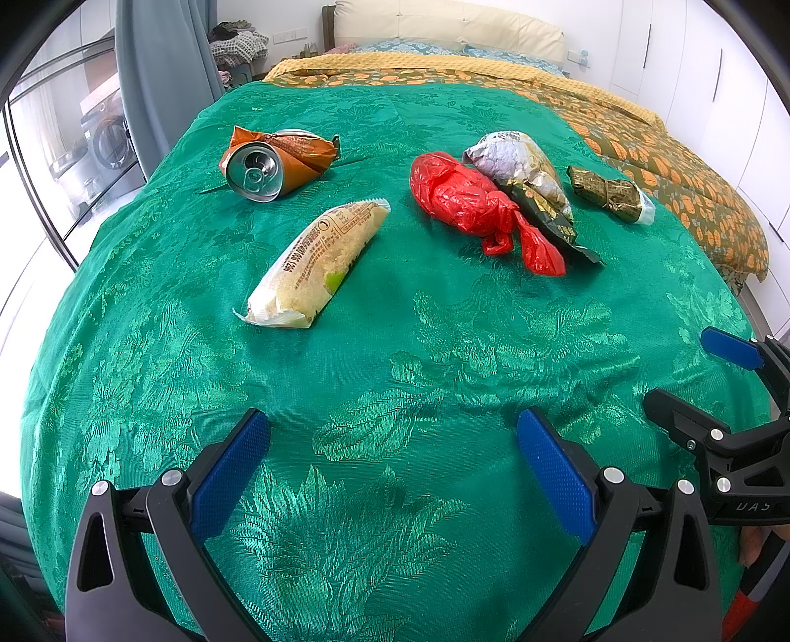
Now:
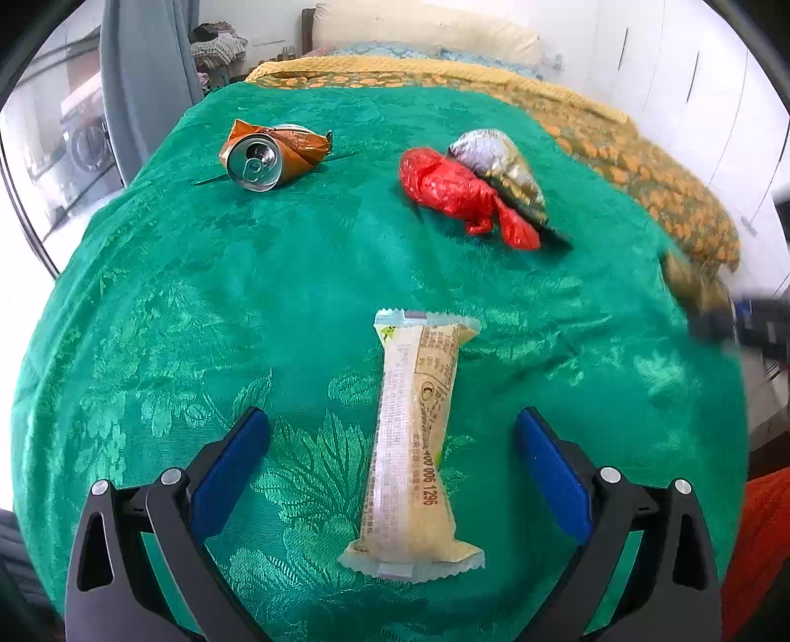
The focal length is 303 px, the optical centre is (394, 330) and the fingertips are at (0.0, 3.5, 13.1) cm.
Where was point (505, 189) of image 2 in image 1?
[528, 201]
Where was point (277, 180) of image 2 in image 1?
[279, 191]
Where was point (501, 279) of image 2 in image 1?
[518, 310]
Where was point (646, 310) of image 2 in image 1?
[677, 343]
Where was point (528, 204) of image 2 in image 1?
[554, 218]
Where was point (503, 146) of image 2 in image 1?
[527, 151]
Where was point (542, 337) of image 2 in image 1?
[559, 385]
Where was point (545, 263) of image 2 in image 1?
[570, 289]
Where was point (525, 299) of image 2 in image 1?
[544, 336]
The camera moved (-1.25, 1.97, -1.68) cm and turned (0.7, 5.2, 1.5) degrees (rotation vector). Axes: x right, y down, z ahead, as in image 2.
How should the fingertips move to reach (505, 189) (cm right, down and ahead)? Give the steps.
In image 1: (528, 201)
Lens distortion: too large to triangulate
Depth by eye ~ 18.5 cm
Right of the camera ~ 7.8 cm
Down from the camera ~ -9.8 cm
From the fingertips = (right, down, depth) - fingertips = (7.8, -9.8, 18.5) - (0.0, 3.5, 13.1) = (7.8, -13.3, 5.4) cm
Between the fingers? no
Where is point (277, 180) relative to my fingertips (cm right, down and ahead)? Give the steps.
In image 1: (279, 191)
Lens distortion: too large to triangulate
Depth by eye ~ 20.4 cm
Right of the camera ~ -9.2 cm
Down from the camera ~ -11.7 cm
From the fingertips = (right, down, depth) - fingertips = (-9.2, -11.7, 20.4) - (0.0, 3.5, 13.1) = (-9.2, -15.2, 7.3) cm
Between the fingers? no
